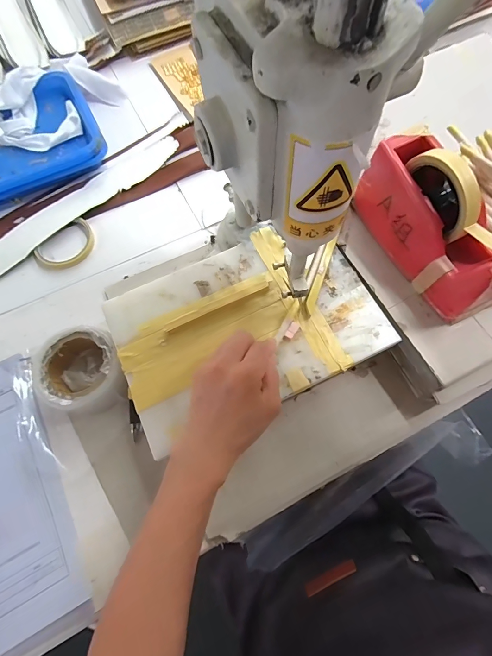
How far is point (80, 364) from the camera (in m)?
0.402
